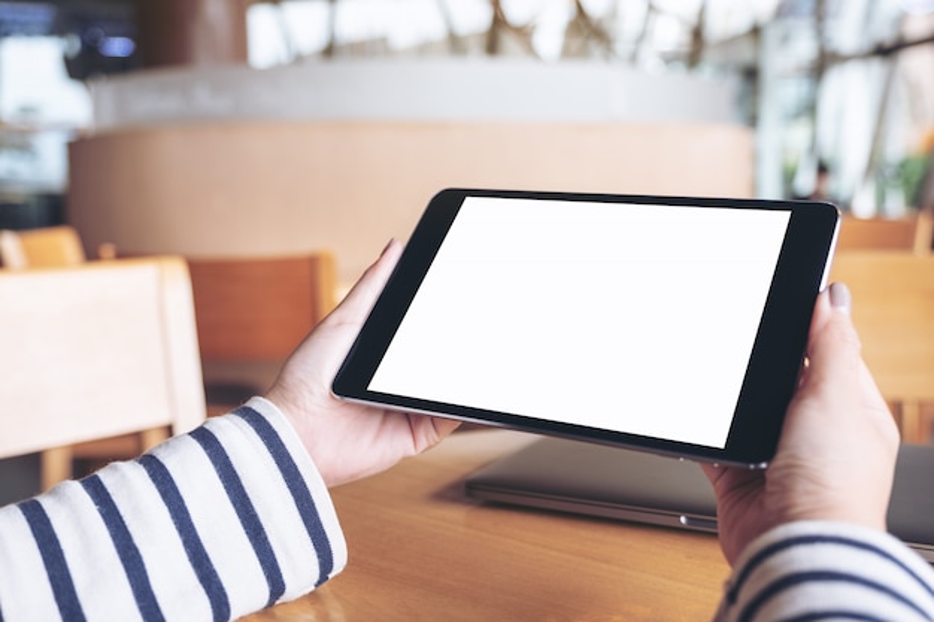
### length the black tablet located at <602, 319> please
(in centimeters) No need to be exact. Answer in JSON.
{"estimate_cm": 19}

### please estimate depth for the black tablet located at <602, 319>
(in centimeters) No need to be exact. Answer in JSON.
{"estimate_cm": 60}

